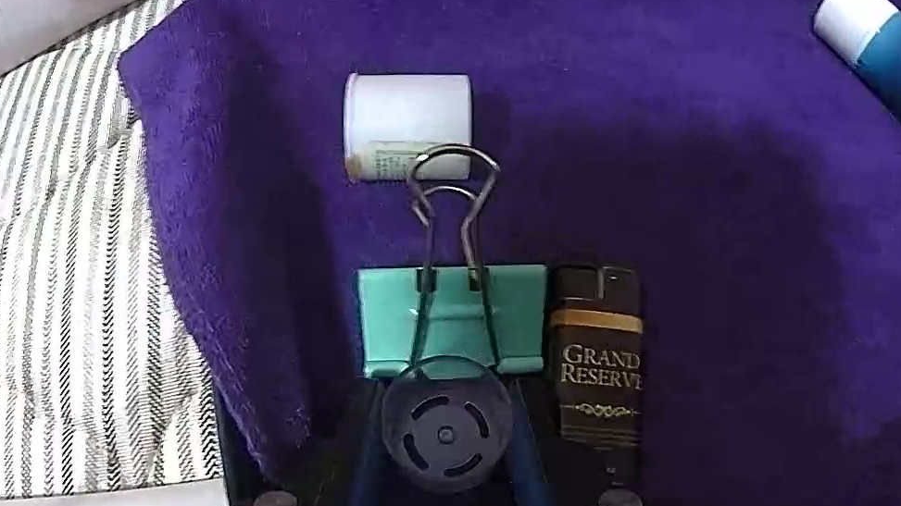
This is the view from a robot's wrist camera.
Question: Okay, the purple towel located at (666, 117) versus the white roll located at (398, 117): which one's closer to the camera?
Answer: The white roll.

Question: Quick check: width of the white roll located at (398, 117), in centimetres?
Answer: 3 cm.

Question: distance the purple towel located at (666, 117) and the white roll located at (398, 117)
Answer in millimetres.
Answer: 91 mm.

